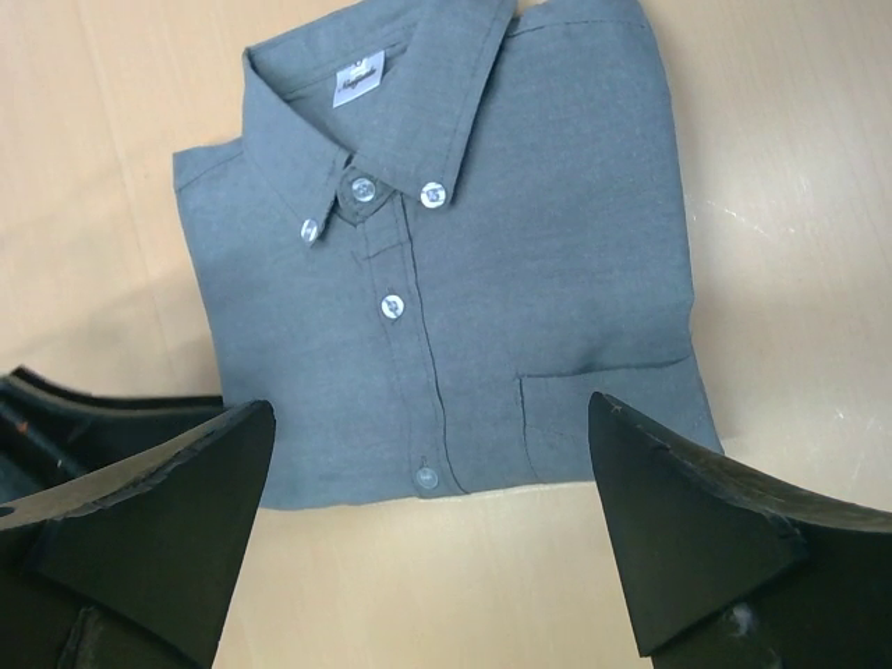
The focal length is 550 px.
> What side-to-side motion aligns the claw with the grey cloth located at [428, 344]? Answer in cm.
left 0.4 cm
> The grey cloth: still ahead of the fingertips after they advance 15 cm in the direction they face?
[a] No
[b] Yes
a
